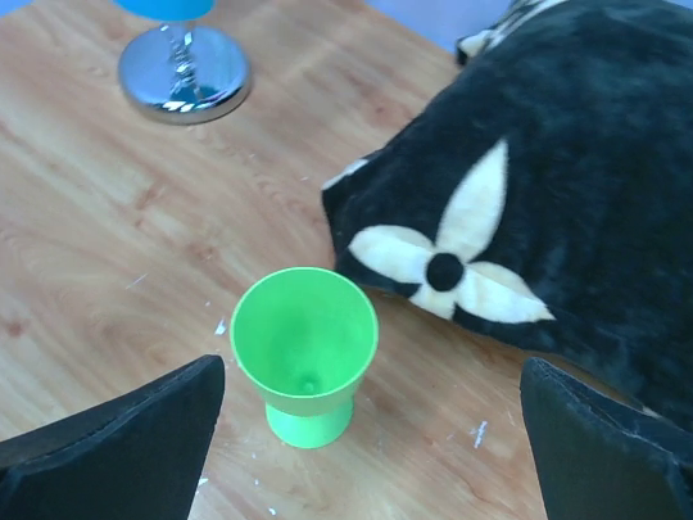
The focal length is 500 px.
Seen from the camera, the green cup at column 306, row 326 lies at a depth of 34.0 cm.
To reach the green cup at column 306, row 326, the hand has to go left.
